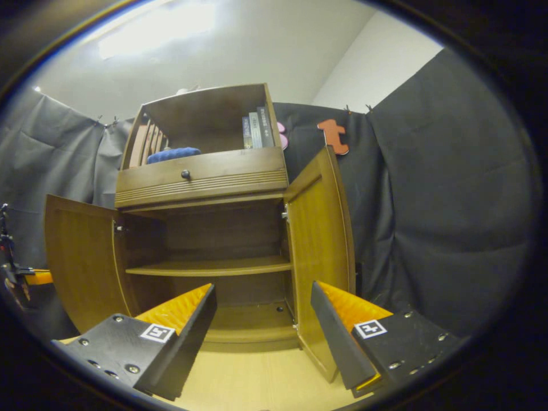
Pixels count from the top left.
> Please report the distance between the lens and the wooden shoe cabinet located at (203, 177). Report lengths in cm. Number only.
48.9
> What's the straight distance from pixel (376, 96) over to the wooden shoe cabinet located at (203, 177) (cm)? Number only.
155.9
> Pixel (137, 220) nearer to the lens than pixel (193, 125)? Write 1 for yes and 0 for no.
1
